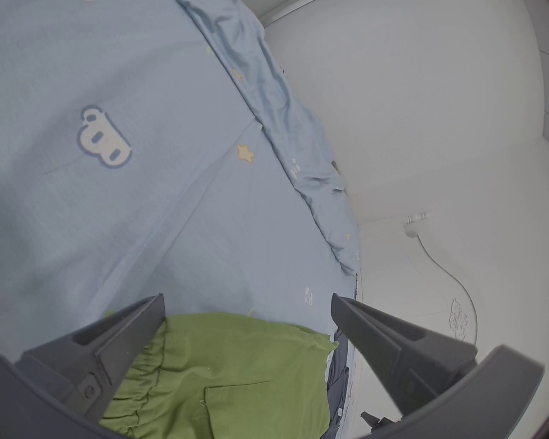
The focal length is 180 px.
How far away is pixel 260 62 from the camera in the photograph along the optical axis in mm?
306

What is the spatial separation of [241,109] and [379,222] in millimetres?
1288

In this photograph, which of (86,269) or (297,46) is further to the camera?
(297,46)

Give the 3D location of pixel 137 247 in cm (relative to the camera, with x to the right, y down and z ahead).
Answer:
(-9.5, 2.1, 10.6)

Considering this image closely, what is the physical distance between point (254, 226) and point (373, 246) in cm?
115.9

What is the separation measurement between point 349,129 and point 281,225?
4.332 ft

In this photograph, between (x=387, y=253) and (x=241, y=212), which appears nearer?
(x=241, y=212)

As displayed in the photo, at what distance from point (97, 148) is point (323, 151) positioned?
601 millimetres

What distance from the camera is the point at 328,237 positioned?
1.925ft

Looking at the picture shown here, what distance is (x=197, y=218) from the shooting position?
0.162m

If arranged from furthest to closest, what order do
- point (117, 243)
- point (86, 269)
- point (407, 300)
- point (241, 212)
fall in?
point (407, 300) → point (241, 212) → point (117, 243) → point (86, 269)

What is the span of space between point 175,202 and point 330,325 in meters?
0.523

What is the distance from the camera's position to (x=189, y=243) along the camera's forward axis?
5.83 inches

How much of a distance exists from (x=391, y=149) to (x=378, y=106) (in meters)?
0.377

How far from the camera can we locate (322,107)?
1.205 m

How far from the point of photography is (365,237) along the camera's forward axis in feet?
4.052

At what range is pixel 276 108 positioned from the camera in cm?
35.1

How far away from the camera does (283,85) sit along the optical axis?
34.8 cm

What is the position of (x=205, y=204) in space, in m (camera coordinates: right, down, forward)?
(-0.069, -0.015, 0.175)

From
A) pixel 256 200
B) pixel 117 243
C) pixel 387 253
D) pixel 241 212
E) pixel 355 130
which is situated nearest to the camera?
pixel 117 243

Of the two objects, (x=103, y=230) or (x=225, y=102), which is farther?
(x=225, y=102)

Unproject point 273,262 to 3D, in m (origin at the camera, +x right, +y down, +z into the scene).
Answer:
(-0.001, 0.064, 0.270)

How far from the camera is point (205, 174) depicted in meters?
0.181
